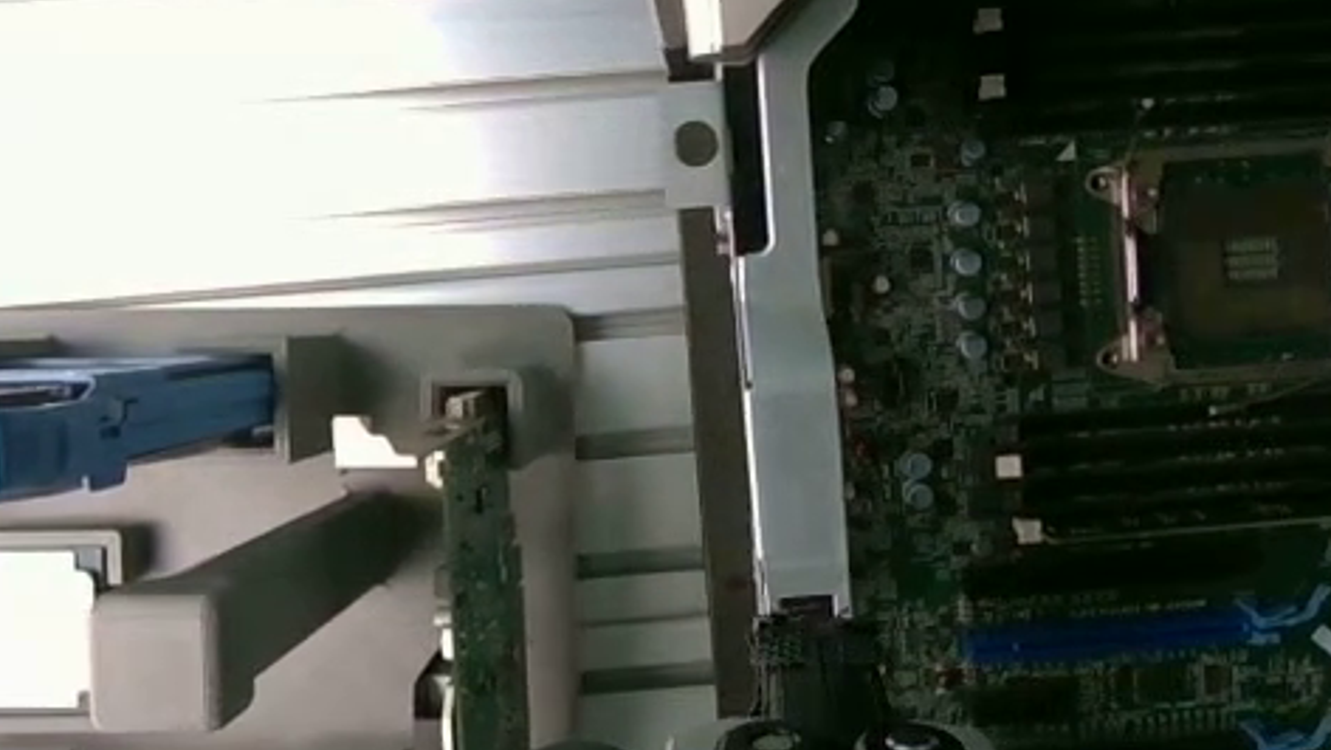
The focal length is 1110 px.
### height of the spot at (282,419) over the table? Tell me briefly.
It's 4.2 cm up.

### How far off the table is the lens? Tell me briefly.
The camera is at 36.8 cm.

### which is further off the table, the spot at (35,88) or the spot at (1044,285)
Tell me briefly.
The spot at (1044,285) is higher.

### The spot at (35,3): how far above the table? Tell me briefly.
It's 0.0 cm up.

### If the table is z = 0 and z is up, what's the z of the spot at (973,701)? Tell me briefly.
Its height is 1.6 cm.

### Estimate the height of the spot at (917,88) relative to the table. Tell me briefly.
Its height is 1.8 cm.

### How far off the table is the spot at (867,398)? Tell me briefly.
Its height is 2.0 cm.

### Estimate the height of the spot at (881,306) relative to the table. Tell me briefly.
It's 1.8 cm up.

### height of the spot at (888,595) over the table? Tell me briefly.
Its height is 1.6 cm.

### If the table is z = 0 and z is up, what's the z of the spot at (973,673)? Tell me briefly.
It's 1.5 cm up.

